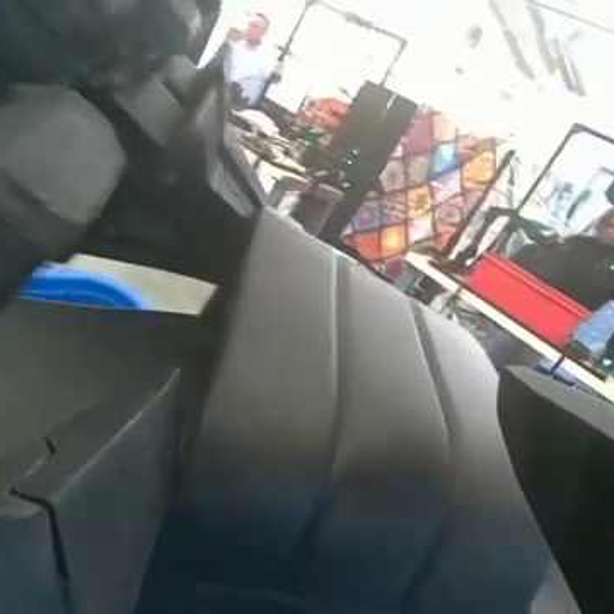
Question: Can you estimate how wide the red tub at (507, 287) actually is in feet?
Answer: 0.7

Question: The red tub at (507, 287) — real length in feet?
Answer: 1.7

